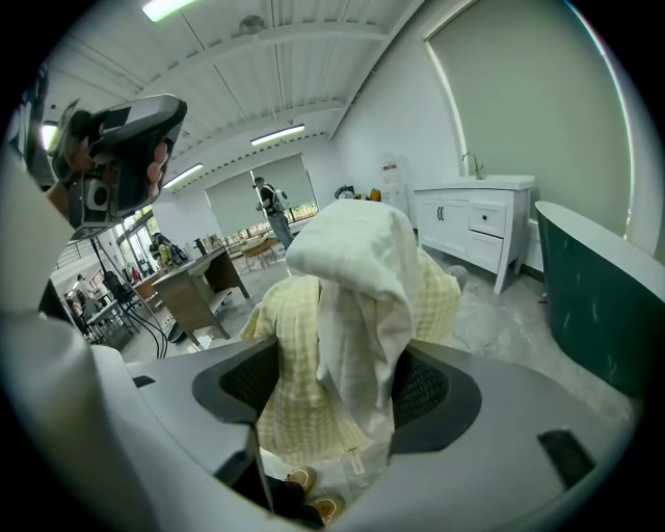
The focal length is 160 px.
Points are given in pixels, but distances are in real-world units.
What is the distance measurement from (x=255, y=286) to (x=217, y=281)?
55.4 cm

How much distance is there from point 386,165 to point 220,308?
121.40 inches

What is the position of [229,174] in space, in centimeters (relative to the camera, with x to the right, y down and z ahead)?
(-312.3, -267.6, 383.8)

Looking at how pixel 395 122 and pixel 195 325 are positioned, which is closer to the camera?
pixel 195 325

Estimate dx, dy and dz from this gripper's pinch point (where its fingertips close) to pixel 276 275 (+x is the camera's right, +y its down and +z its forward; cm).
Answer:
(-85.2, 14.4, 221.0)

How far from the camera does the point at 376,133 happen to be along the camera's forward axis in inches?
85.75

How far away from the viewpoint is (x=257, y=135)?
2.82 m

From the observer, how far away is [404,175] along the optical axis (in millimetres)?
2057

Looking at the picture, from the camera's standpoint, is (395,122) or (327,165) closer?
(395,122)

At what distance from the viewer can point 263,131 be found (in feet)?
9.03

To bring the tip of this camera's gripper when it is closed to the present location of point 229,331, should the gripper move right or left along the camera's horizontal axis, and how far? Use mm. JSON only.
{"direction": "left", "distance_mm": 1045}

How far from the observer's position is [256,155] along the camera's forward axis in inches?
149.39

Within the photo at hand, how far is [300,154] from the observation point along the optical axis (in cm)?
405.4

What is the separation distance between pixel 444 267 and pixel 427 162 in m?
1.29

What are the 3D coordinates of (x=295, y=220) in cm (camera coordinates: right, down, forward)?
(-118.8, -134.0, 480.8)

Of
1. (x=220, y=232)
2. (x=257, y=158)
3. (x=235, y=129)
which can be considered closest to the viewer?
(x=235, y=129)

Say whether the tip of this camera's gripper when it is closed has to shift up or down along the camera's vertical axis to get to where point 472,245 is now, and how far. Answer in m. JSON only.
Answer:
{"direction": "up", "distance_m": 0.188}

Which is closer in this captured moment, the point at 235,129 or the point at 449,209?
the point at 449,209

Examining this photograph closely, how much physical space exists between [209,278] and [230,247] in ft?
11.19

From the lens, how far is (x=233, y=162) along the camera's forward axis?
3736 millimetres

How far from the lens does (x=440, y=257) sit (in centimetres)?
154.8

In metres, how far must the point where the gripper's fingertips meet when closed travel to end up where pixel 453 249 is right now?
1.53

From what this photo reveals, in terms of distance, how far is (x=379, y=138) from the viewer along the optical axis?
7.165 ft

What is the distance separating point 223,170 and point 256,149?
4.055 feet

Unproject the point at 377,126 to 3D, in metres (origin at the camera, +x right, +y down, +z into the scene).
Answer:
(0.738, -2.269, 2.061)

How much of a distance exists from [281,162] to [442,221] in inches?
180.82

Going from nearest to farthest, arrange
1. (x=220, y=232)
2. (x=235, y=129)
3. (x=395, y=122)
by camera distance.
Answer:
(x=395, y=122) < (x=235, y=129) < (x=220, y=232)
